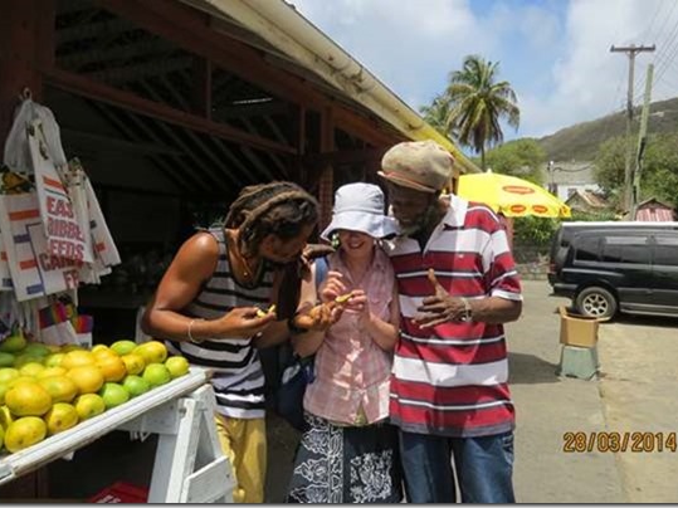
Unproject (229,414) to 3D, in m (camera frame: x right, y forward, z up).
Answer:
(-0.37, 2.04, -0.54)

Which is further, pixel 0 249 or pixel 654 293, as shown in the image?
pixel 654 293

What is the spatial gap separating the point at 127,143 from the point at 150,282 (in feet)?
5.07

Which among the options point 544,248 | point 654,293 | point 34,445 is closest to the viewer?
point 34,445

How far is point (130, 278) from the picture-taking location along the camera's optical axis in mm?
6279

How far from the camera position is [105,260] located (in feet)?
8.19

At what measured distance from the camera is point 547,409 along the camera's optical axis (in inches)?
227

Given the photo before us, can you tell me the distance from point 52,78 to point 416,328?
5.94ft

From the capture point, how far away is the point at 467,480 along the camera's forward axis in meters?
2.03

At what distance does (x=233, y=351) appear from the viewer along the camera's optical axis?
6.71 ft

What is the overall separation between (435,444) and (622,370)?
21.0 feet

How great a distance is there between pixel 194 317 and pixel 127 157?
7367 mm

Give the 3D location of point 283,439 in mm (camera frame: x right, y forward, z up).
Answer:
(-419, 4541, -1406)

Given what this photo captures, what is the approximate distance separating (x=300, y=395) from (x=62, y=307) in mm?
1006

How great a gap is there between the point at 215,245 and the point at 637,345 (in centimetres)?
903

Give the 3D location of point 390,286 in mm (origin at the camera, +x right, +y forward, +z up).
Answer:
(184, 2124, -114)

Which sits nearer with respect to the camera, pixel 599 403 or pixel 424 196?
pixel 424 196

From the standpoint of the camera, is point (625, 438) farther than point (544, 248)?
No

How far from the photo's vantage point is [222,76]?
17.4 feet

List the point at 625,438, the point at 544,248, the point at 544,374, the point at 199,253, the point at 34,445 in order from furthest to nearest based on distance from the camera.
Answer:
the point at 544,248 > the point at 544,374 > the point at 625,438 > the point at 199,253 > the point at 34,445

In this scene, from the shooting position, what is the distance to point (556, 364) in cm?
773

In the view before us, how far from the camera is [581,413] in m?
5.63

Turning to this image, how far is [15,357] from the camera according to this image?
6.28ft
